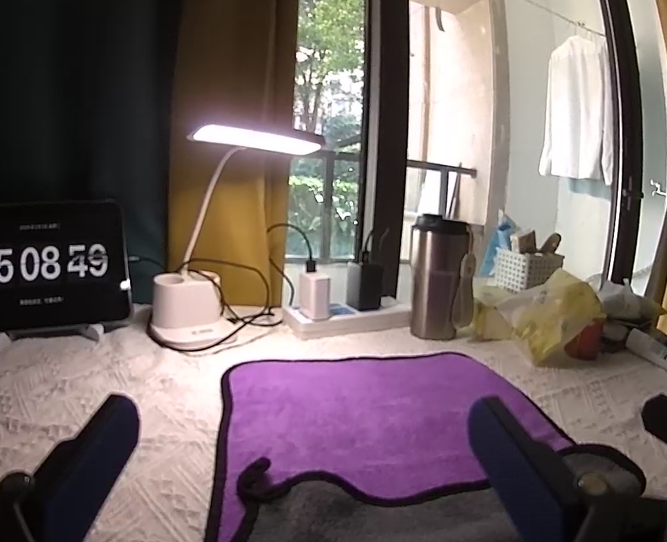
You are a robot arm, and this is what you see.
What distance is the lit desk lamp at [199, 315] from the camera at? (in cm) Approximately 49.3 cm.
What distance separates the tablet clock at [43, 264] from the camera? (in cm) Approximately 41.4 cm.
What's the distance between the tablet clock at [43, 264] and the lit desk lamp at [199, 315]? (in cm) Estimated: 22.5 cm.
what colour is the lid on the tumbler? The tumbler's lid is black.
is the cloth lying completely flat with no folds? No, its near edge is folded over, showing a grey side.
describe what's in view A two-tone cloth lies partly folded on a white textured table between two gripper fingers, with a clock display, desk lamp, power strip, tumbler, basket and plastic bag behind it near a window.
